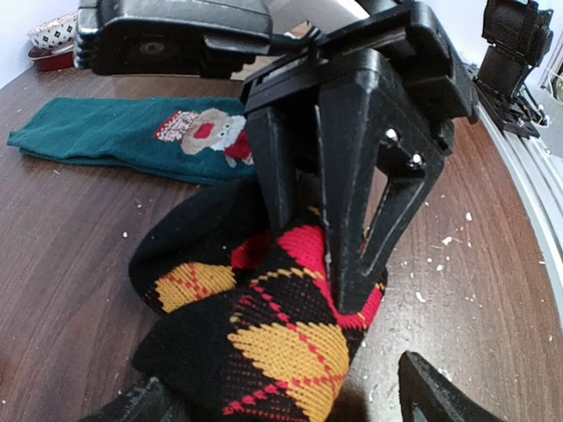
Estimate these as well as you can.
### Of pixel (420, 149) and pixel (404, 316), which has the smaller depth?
pixel (420, 149)

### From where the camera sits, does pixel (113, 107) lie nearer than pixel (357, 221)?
no

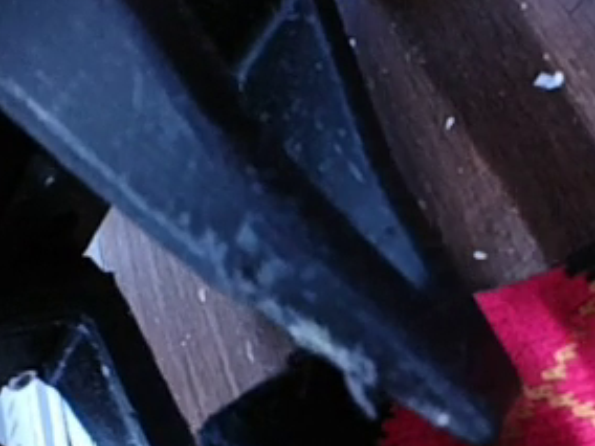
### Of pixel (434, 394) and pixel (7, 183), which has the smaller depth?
pixel (434, 394)

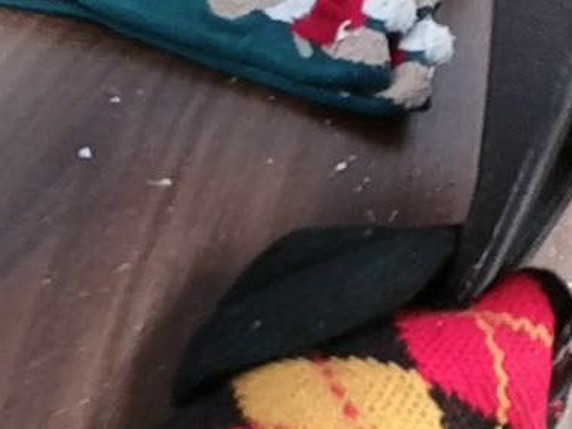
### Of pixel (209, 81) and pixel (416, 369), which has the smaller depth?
pixel (416, 369)

